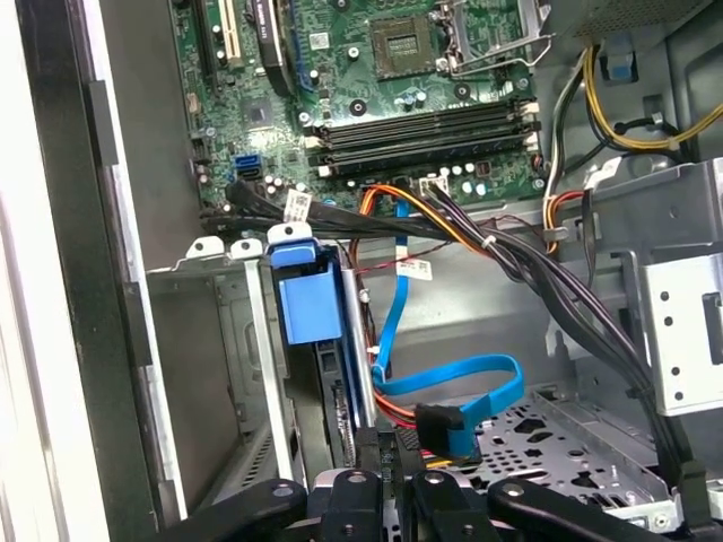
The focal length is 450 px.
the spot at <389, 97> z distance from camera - 31.8 centimetres
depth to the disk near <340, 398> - 18.5 centimetres
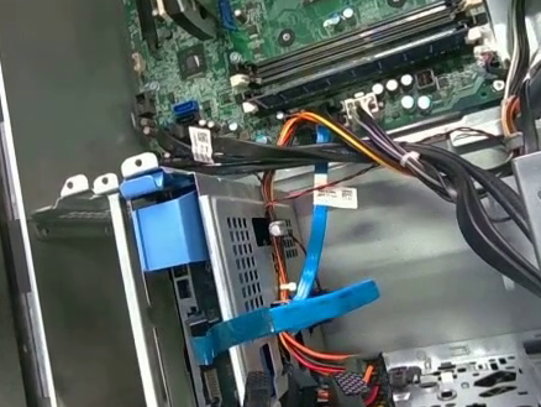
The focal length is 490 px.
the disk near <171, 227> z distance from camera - 19.9 centimetres
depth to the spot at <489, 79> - 29.3 centimetres
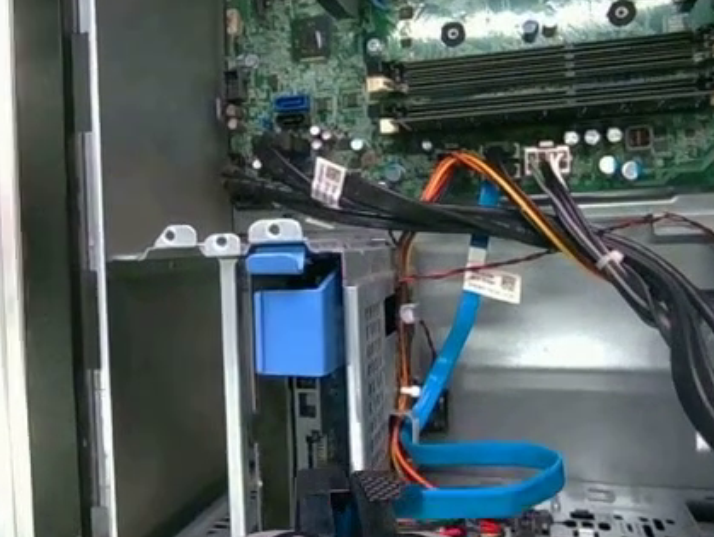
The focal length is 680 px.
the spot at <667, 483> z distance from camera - 33.5 centimetres
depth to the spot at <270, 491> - 21.7 centimetres
